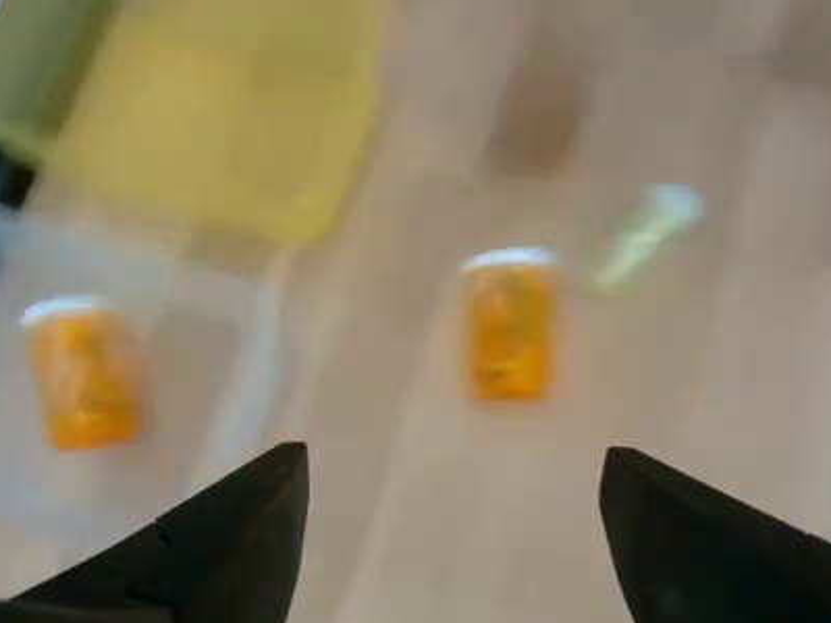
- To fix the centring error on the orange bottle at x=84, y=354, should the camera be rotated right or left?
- Left
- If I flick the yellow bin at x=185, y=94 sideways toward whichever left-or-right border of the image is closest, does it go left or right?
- Left
